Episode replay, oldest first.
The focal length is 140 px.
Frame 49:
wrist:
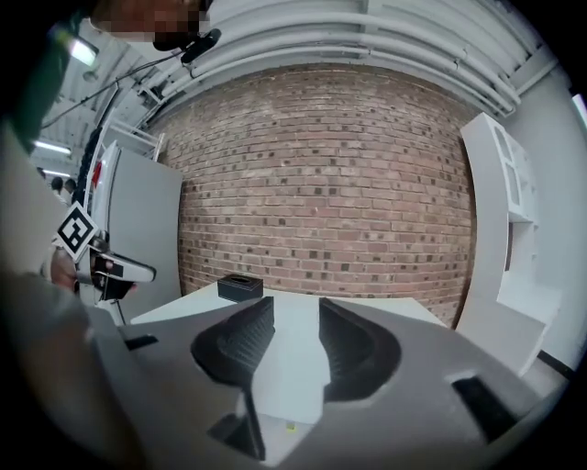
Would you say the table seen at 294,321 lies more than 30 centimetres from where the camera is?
yes

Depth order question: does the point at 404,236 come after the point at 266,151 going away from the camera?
no

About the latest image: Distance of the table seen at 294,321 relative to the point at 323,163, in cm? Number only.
80.0

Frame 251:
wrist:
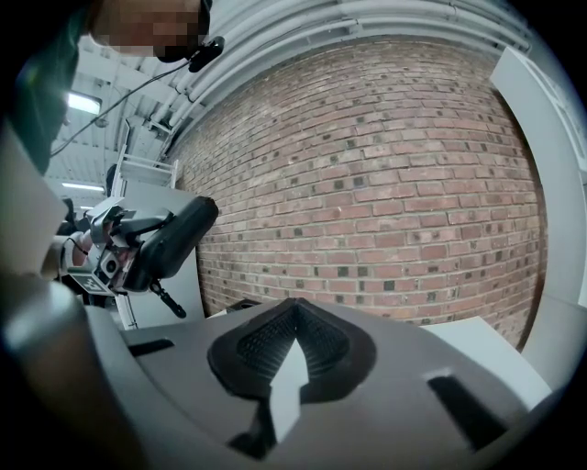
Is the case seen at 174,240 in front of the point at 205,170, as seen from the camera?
yes

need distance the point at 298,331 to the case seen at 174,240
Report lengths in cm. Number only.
18.2

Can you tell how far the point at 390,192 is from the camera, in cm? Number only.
45.1

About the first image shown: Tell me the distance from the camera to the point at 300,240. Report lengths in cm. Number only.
76.4

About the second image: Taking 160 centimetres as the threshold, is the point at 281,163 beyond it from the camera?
no

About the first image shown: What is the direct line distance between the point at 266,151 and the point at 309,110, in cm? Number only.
40.5

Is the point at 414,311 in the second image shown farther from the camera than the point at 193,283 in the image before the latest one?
no

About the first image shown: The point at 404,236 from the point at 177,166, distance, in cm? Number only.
179.4

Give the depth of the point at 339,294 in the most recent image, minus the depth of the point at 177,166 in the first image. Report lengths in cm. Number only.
-42.4

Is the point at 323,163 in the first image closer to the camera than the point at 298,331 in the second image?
no

